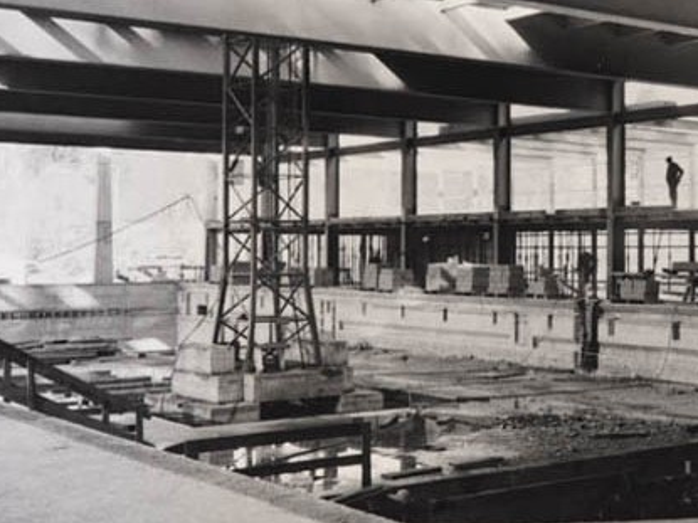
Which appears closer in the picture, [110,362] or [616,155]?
[616,155]

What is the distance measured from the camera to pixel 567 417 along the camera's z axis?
16772 millimetres

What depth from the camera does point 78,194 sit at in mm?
73521

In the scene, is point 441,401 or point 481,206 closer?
point 441,401

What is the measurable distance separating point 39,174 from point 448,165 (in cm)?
3611

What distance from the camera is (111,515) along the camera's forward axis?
6191 mm

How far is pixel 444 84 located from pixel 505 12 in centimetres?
426

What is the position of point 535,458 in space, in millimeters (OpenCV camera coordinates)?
(2479, 2595, 13444)

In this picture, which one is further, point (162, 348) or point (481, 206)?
point (481, 206)

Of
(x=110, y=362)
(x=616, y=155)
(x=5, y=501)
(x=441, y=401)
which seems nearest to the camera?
(x=5, y=501)

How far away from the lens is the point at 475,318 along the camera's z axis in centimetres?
2678

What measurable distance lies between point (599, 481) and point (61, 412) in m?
6.79

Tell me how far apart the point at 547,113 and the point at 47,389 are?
14401 mm

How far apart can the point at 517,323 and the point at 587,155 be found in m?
12.8

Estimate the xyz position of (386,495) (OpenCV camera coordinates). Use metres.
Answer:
(0.45, 2.64, 11.85)

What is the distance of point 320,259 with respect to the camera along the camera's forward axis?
129 feet

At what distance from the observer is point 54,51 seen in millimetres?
18338

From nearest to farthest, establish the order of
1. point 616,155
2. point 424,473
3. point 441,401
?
point 424,473 < point 441,401 < point 616,155

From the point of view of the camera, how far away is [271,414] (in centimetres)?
1866

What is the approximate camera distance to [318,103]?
2694 centimetres

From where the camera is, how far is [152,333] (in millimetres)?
40640

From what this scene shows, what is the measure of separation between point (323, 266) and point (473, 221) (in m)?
8.86

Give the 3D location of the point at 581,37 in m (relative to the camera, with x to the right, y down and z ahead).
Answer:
(4.40, -4.26, 18.69)
